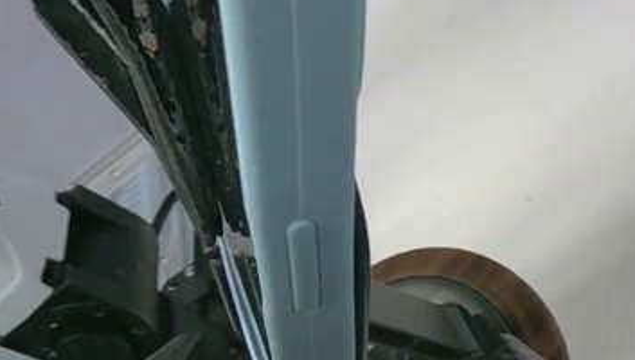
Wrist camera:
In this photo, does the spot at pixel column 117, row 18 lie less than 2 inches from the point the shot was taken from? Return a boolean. False
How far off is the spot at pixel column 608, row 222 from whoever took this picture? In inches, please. 14.7 inches.
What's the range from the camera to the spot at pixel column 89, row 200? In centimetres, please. 40.8 centimetres.
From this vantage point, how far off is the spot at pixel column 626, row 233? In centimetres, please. 36.4 centimetres.
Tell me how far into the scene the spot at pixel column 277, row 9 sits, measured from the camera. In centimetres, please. 6.7 centimetres.
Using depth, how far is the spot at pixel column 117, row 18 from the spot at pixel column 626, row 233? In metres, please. 0.291 metres.
